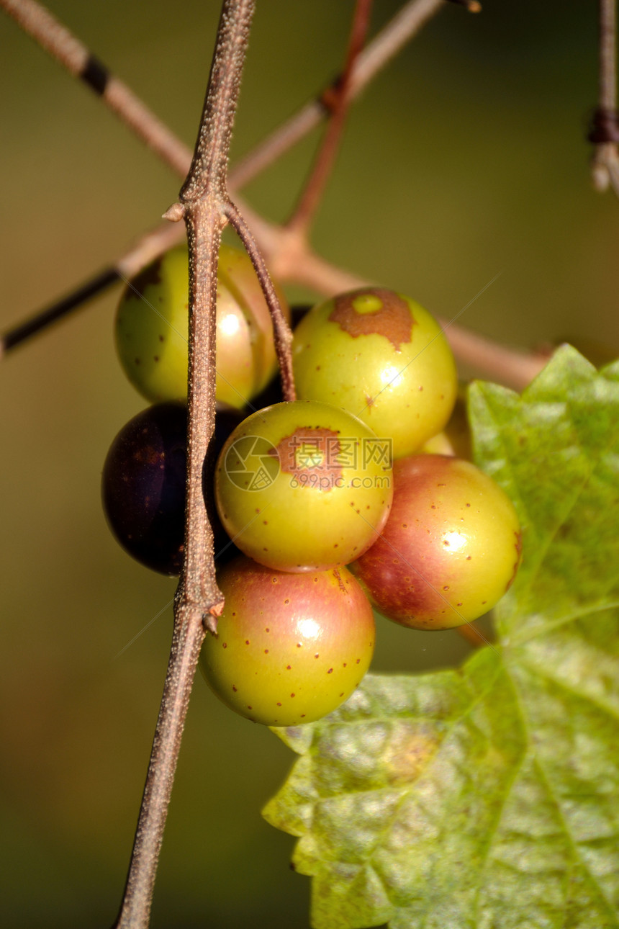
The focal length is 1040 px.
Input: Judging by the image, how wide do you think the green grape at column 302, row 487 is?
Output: About 0.018 meters, judging by the image.
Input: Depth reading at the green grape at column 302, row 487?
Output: I'd estimate 0.107 meters.
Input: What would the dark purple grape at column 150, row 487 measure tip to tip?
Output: Roughly 0.018 meters at its longest.
